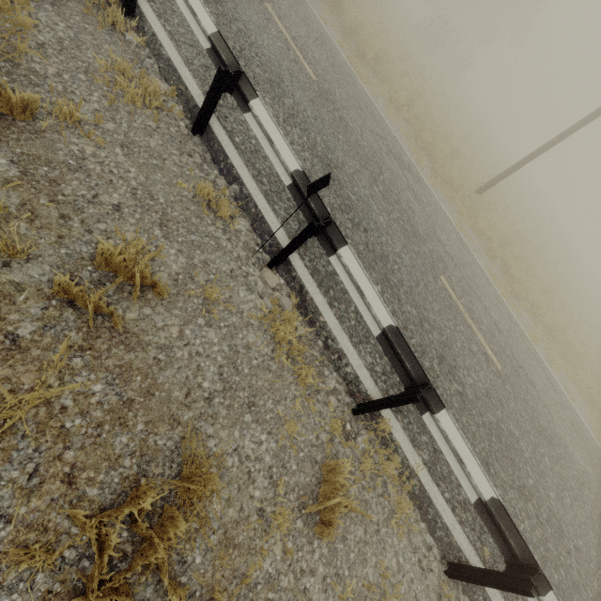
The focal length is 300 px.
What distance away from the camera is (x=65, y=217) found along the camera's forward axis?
2529 mm

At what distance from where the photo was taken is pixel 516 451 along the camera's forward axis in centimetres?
503

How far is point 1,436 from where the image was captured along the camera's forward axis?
5.86 ft

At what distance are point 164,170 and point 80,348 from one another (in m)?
2.18

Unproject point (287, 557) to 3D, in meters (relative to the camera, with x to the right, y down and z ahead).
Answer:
(-0.10, 2.09, 2.45)

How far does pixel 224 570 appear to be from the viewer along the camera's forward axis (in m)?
2.16

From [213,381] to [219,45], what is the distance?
3838mm

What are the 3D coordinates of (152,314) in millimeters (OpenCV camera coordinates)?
(-1292, 119, 2625)

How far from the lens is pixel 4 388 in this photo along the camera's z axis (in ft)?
5.89

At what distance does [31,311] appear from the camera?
212 centimetres

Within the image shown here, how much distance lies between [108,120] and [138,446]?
3.28m

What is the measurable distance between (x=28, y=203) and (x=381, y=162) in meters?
6.70

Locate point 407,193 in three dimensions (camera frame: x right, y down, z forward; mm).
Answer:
(2577, -2577, 7266)

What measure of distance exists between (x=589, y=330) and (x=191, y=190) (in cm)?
2180

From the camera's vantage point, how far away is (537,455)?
214 inches

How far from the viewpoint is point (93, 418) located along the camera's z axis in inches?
81.8

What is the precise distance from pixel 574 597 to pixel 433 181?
10.0 meters

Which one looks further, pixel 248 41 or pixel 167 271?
pixel 248 41

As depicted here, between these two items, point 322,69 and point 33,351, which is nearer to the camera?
point 33,351

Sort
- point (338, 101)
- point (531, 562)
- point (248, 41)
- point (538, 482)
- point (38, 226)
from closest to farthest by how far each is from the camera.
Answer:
point (38, 226)
point (531, 562)
point (538, 482)
point (248, 41)
point (338, 101)

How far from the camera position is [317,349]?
3.60 metres

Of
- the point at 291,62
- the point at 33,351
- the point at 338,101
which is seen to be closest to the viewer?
the point at 33,351
